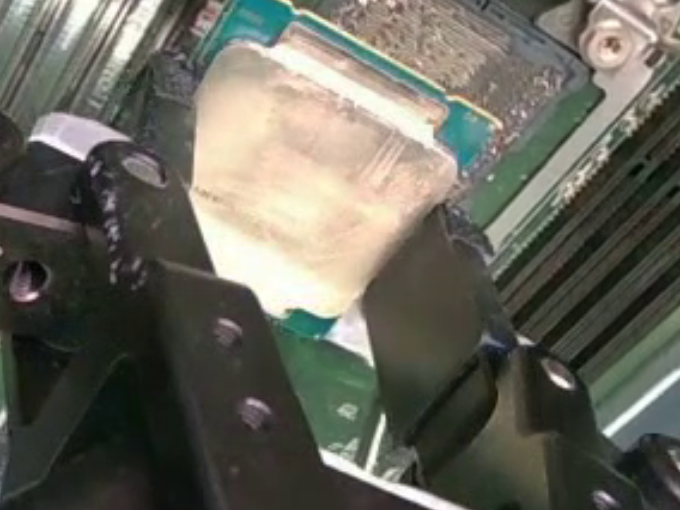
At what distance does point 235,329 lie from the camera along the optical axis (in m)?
0.088

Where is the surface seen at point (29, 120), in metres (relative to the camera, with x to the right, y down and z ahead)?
(-0.061, -0.026, 0.181)

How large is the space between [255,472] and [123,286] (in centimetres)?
2.9

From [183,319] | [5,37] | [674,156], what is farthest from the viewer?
[674,156]

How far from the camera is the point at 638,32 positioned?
17.8cm

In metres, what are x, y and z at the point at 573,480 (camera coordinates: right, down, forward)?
(0.023, 0.023, 0.100)

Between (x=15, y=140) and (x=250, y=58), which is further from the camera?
(x=250, y=58)

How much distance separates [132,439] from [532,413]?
0.171 feet

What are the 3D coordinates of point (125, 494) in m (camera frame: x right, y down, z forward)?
(-0.017, 0.018, 0.072)

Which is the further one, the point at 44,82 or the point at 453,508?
the point at 44,82

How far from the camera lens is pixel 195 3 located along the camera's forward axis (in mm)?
172

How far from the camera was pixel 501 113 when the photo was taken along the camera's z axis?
0.189 meters

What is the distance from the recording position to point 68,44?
0.173m

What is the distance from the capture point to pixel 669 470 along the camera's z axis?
11.6 centimetres

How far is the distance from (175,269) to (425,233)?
6.7 centimetres

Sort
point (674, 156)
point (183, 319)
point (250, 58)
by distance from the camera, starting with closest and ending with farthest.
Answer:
point (183, 319) → point (250, 58) → point (674, 156)

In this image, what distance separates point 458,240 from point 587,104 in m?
0.060

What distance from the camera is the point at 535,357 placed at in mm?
126

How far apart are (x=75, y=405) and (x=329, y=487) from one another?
0.032 metres

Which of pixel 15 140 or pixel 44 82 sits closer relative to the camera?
pixel 15 140

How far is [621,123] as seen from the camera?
0.639 feet

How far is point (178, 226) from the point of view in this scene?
4.10 inches

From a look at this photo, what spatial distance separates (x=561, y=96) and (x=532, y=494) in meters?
0.107
